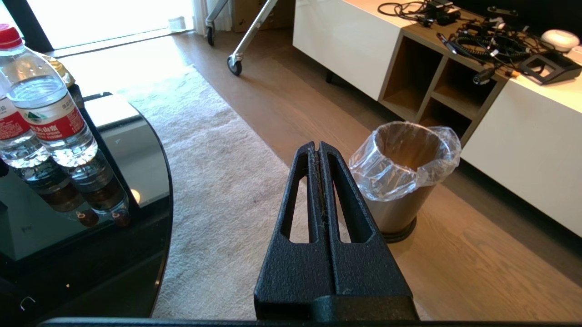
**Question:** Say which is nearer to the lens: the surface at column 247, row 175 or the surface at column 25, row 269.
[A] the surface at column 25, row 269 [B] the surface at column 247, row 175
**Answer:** [A] the surface at column 25, row 269

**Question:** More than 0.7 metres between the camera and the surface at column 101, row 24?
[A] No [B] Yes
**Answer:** [B] Yes

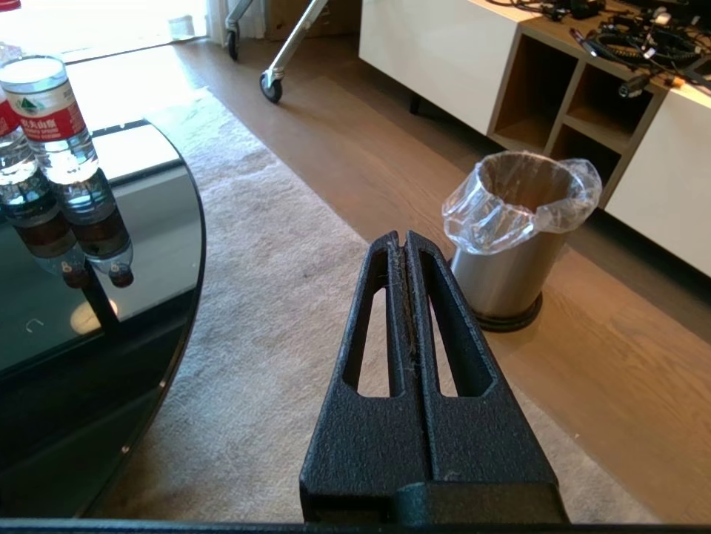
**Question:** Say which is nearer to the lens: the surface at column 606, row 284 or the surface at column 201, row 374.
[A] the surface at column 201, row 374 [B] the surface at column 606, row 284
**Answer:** [A] the surface at column 201, row 374

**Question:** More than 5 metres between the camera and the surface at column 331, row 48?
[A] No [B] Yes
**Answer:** [A] No

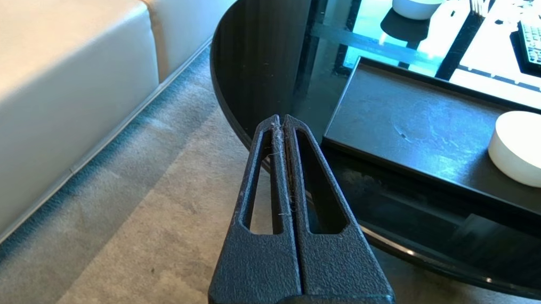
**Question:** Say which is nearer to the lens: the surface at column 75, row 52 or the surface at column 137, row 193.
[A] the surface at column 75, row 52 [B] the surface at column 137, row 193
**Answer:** [A] the surface at column 75, row 52

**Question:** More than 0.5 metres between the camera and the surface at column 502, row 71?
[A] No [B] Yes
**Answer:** [B] Yes

